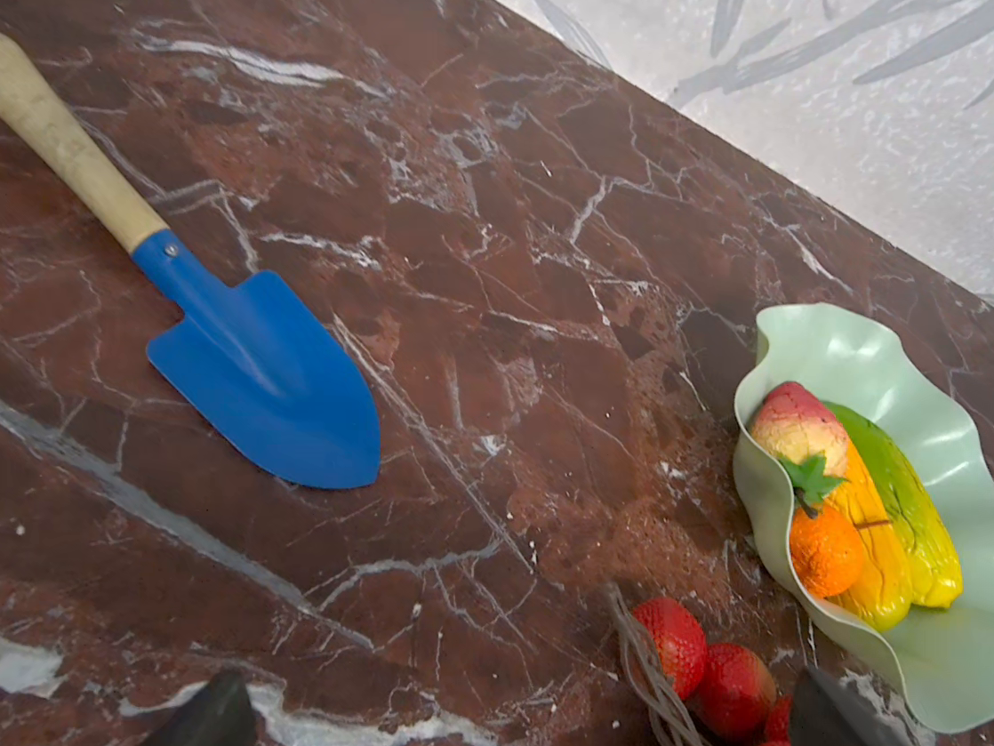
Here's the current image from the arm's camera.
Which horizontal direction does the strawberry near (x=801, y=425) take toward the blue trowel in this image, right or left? Left
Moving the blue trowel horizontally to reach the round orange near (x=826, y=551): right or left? Right
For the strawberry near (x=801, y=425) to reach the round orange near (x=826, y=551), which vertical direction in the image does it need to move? Down
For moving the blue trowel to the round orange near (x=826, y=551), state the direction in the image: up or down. Down
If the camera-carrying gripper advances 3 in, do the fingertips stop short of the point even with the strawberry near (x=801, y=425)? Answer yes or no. Yes
